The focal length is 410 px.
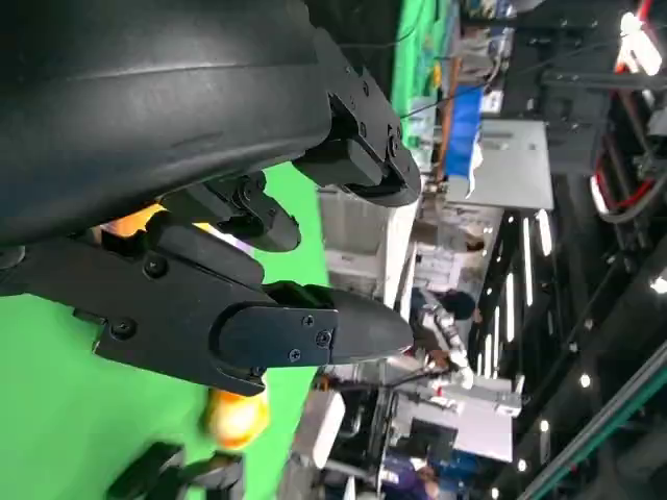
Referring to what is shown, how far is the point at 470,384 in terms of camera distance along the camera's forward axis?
2869mm

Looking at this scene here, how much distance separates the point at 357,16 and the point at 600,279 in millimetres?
6145

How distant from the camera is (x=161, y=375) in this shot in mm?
333

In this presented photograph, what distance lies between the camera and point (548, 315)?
6.75 metres

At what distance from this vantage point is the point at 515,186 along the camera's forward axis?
58.13 inches

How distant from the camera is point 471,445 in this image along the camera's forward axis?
3356 millimetres

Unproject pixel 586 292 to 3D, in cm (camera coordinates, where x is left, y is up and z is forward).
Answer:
(-344.3, -56.6, 567.5)

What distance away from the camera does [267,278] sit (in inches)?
20.64

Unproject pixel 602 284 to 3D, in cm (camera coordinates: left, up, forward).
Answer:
(-337.3, -42.6, 520.2)

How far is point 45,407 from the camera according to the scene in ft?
0.76

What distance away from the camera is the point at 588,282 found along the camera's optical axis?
5758mm

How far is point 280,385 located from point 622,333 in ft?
16.90

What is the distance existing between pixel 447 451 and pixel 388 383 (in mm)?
798

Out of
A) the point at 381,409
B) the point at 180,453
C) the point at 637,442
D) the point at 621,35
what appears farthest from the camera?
the point at 637,442

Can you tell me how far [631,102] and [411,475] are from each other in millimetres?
5663

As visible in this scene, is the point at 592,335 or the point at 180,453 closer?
the point at 180,453

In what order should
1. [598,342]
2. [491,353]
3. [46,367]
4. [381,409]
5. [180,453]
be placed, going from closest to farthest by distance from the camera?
[46,367], [180,453], [381,409], [598,342], [491,353]

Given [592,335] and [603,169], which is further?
[603,169]

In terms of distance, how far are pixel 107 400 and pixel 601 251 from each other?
6965 mm

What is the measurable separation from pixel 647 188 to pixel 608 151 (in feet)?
3.88

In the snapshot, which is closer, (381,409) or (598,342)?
(381,409)

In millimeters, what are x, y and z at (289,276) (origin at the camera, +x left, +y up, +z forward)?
(72, -36, 600)

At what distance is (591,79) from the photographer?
2.18 meters
